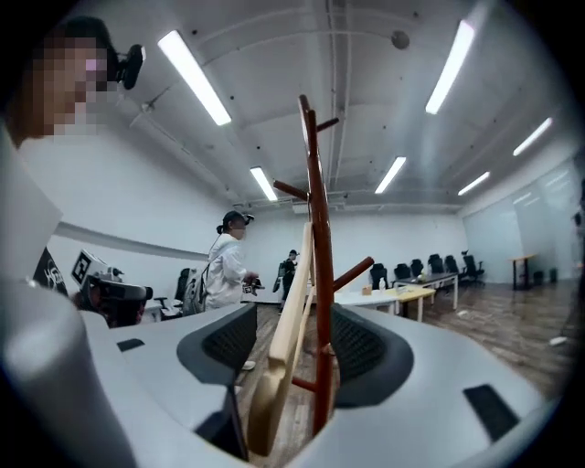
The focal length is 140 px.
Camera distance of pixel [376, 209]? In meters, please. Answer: 3.87
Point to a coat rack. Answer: [317, 210]
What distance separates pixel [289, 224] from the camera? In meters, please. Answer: 4.36
